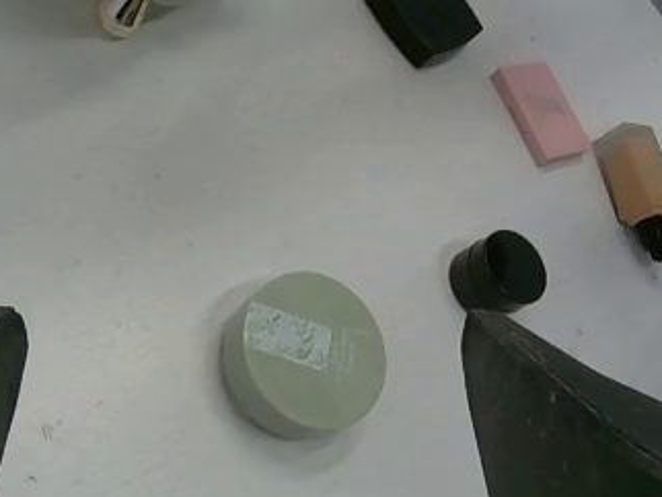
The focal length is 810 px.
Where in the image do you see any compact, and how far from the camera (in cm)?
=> (303, 354), 37.1 cm
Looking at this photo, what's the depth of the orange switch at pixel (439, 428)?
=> I don't see the orange switch anywhere in the frame.
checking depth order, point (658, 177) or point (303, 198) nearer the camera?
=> Point (303, 198)
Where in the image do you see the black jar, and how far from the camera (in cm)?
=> (498, 272), 45.2 cm
